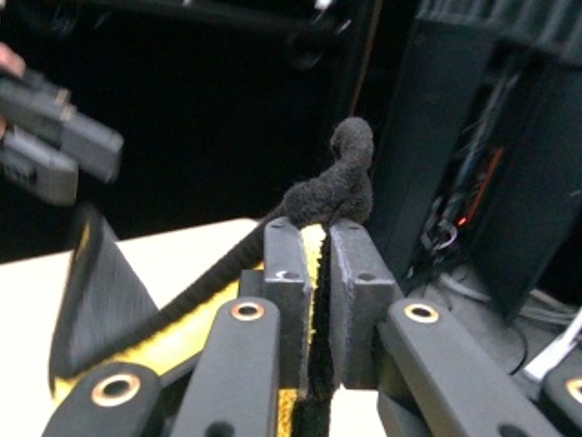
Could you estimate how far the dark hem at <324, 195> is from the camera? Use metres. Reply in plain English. From where the picture was taken, the dark hem at <324, 195> is about 0.118 m away.
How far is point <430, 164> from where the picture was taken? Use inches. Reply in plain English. From the lens, point <430, 164> is about 62.4 in away.
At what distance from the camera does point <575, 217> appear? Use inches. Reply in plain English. Measured from the camera, point <575, 217> is 56.9 in away.
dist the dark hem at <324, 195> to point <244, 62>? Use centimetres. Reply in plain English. As the crow flies, the dark hem at <324, 195> to point <244, 62> is 118.9 cm.
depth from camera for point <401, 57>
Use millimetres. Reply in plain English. The distance between the lens and point <401, 57> is 1506 mm.
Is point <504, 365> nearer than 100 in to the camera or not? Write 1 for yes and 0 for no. 1
